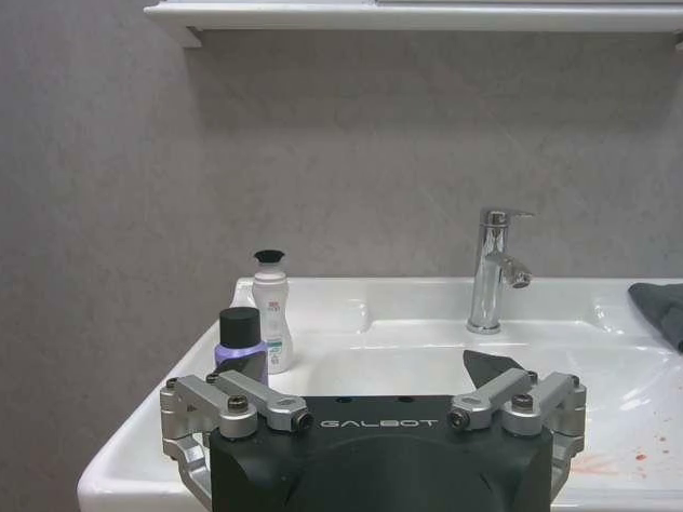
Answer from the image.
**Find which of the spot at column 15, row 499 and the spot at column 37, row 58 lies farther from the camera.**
The spot at column 15, row 499 sits farther back.

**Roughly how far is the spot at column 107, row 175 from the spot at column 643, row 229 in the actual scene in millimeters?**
They're about 890 millimeters apart.

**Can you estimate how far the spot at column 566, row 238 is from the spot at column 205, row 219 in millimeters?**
Estimated: 600 millimeters.

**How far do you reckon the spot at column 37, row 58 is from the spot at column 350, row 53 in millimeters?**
Around 489 millimeters.

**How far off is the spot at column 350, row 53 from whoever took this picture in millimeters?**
650 millimeters.

